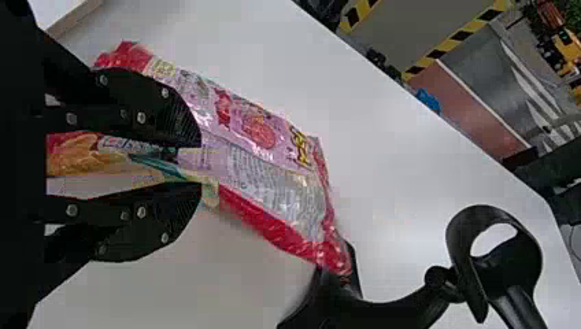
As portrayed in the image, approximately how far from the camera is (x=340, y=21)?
7.102 ft

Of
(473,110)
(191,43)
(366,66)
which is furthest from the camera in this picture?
(473,110)

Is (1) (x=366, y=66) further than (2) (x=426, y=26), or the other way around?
(2) (x=426, y=26)

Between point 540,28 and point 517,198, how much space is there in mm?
9502

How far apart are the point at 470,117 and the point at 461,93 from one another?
27.3cm

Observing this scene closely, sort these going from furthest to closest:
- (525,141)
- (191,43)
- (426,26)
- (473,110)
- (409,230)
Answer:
(525,141)
(473,110)
(426,26)
(409,230)
(191,43)

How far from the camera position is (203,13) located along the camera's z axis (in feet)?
1.28

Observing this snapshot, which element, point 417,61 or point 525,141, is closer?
point 417,61

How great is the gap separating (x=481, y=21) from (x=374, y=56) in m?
0.69

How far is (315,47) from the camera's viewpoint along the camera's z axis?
50.5cm

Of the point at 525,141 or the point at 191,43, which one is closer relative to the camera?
the point at 191,43

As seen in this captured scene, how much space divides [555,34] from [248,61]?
1026.6cm

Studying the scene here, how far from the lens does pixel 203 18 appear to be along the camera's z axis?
0.39 metres

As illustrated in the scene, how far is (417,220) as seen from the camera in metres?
0.47

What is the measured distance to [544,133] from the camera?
4407 mm

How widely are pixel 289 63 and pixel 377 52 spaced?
1960 mm

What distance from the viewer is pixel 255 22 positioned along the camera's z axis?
1.457ft

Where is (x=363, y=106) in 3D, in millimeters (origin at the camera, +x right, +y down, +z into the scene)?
(118, -98, 513)

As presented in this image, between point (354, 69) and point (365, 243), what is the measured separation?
0.32m

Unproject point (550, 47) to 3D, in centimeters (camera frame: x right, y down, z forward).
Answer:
(667.5, -303.9, 773.5)

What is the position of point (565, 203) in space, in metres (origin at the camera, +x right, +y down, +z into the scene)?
(2.256, 0.337, 2.467)

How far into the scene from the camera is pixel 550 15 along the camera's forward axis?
730.9 centimetres

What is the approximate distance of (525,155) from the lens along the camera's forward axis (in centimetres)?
269.1
